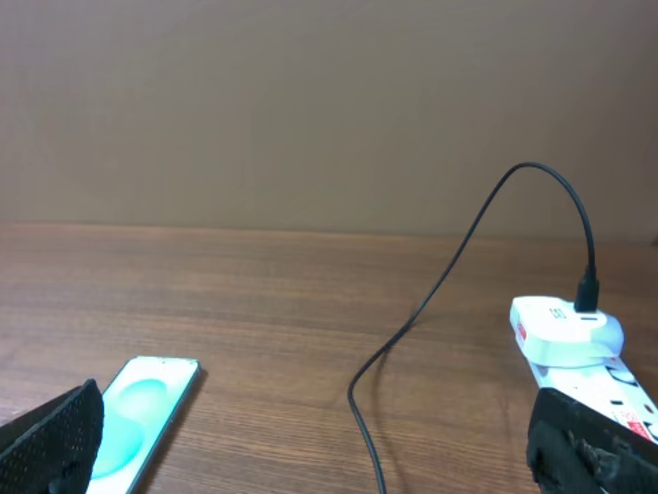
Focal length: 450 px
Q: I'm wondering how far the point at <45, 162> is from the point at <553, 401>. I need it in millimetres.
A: About 785 mm.
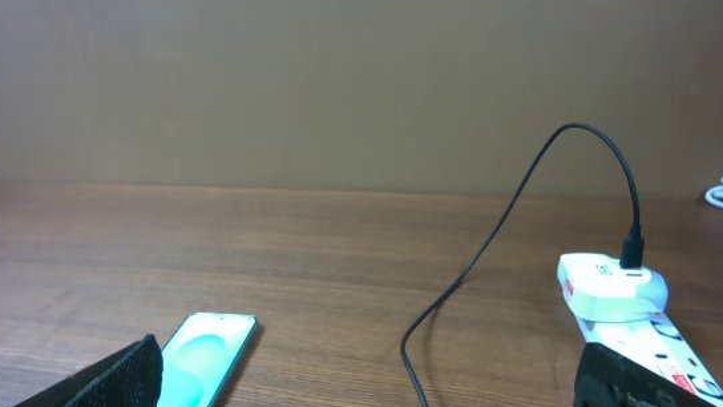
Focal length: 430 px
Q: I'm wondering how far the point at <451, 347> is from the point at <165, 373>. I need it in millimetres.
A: About 227 mm.
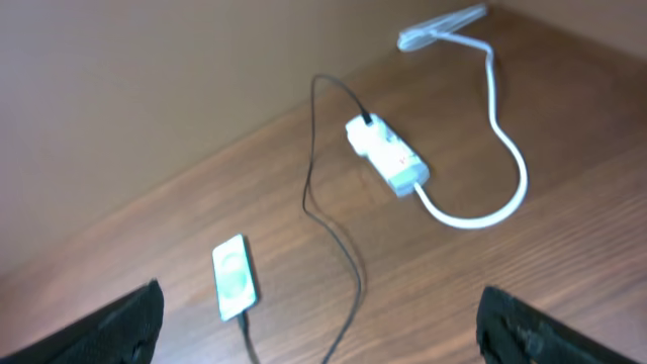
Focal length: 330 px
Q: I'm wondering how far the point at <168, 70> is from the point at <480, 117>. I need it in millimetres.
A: About 624 mm.
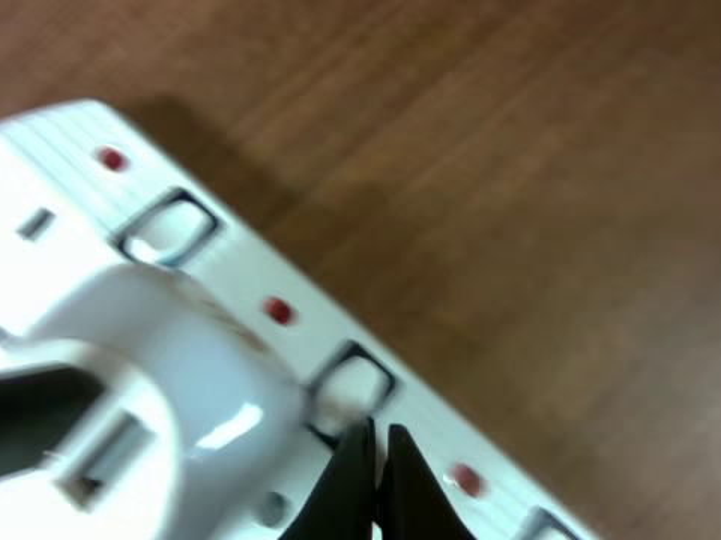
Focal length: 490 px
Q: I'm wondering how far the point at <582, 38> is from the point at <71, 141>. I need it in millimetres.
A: About 137 mm.
